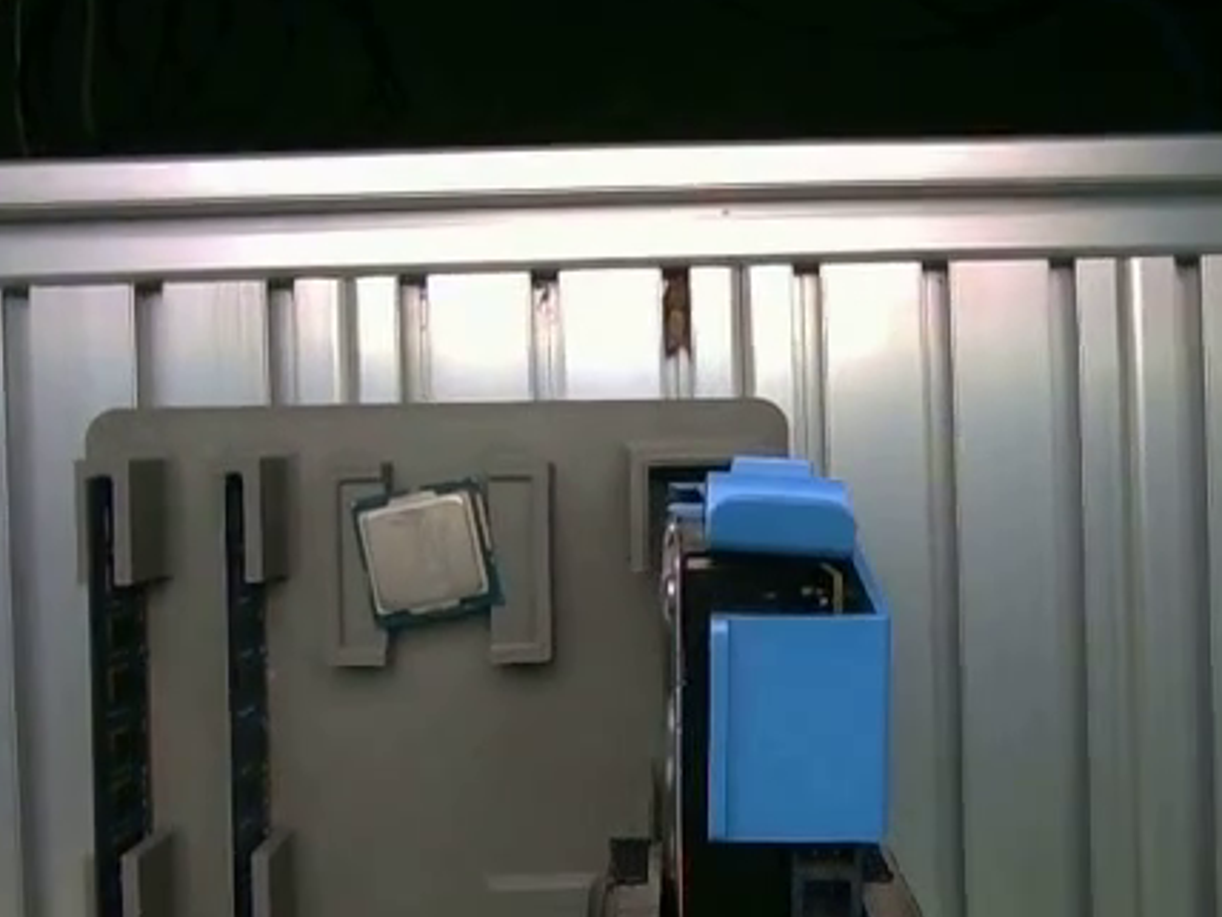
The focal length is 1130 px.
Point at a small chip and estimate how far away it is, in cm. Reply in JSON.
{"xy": [423, 538], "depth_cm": 32.2}
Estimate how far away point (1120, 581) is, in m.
0.352
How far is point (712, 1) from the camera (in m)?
1.150
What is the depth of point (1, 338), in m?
0.338
